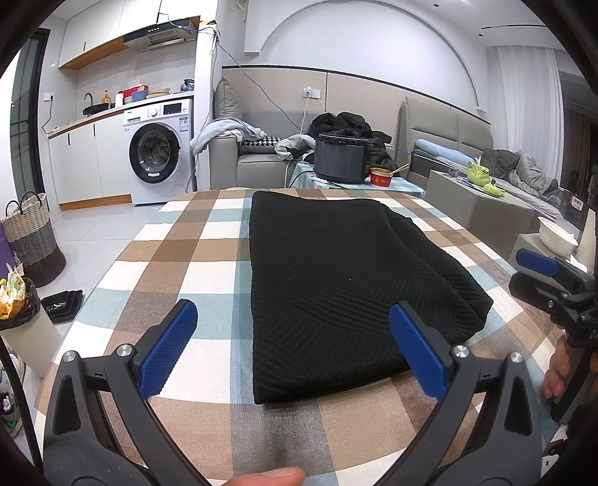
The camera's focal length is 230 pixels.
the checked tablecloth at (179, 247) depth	0.3 meters
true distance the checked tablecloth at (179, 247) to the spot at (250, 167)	1.4 meters
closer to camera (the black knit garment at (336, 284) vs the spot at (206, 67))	the black knit garment at (336, 284)
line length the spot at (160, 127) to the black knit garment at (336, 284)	2.0 meters
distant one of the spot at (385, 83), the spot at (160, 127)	the spot at (385, 83)
